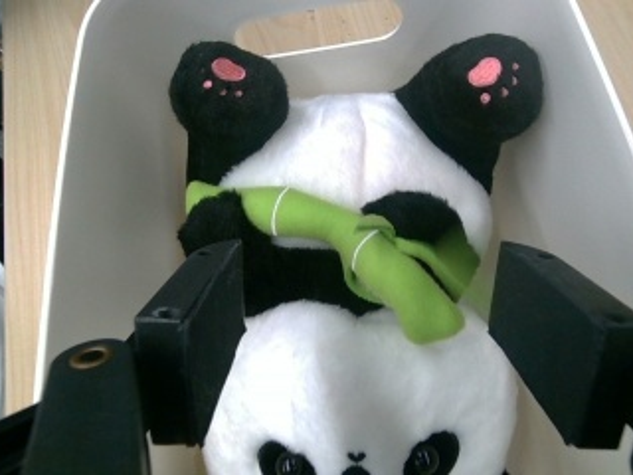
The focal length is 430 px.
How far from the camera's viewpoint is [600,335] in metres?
0.07

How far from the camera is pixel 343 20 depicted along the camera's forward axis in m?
0.34

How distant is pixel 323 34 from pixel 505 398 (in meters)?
0.29

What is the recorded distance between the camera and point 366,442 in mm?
143

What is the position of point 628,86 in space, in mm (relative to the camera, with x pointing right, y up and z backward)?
(218, 106, -293)

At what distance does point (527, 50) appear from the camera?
6.51 inches

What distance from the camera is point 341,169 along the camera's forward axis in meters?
0.17

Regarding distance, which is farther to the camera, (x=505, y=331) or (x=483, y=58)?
(x=483, y=58)

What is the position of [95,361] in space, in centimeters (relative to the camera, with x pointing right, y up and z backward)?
(-3.4, -1.9, -6.8)

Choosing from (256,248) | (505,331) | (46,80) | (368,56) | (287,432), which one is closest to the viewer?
(505,331)

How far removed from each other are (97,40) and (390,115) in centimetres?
12.3

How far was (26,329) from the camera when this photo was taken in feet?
0.96

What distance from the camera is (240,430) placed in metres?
0.16

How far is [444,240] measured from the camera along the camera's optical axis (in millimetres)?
160

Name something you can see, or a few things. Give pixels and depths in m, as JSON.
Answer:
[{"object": "green bamboo stalk", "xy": [353, 242], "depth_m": 0.151}, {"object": "plush panda", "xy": [353, 297], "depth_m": 0.165}]

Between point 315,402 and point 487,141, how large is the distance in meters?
0.12

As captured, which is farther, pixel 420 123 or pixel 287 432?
pixel 420 123

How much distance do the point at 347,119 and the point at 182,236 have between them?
8.3 centimetres
